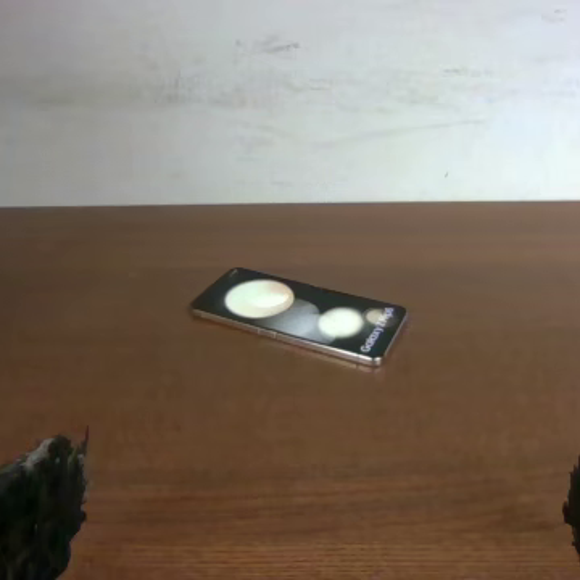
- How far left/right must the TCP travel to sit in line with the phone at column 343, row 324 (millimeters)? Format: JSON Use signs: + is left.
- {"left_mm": -6}
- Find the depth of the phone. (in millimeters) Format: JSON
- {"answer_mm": 409}
